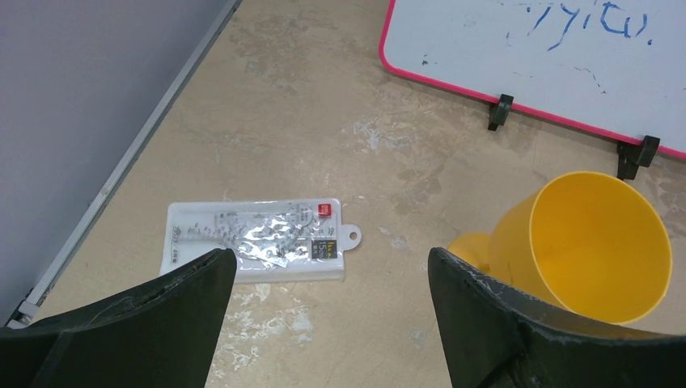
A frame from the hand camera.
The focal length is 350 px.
In a horizontally flipped, selfie-style version of this photo, is the yellow cup on the right or left? Answer: Left
From the middle of the image, which direction, right or left, should a sideways sweep go so that it meets the yellow cup on its way to the border? Answer: Right
